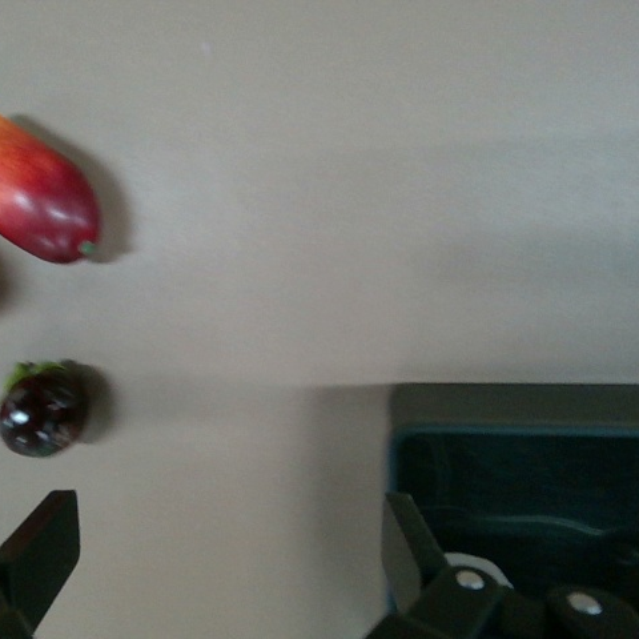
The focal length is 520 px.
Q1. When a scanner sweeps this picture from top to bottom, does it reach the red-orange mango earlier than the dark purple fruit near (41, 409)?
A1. yes

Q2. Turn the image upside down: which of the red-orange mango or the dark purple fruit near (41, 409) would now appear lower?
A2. the red-orange mango

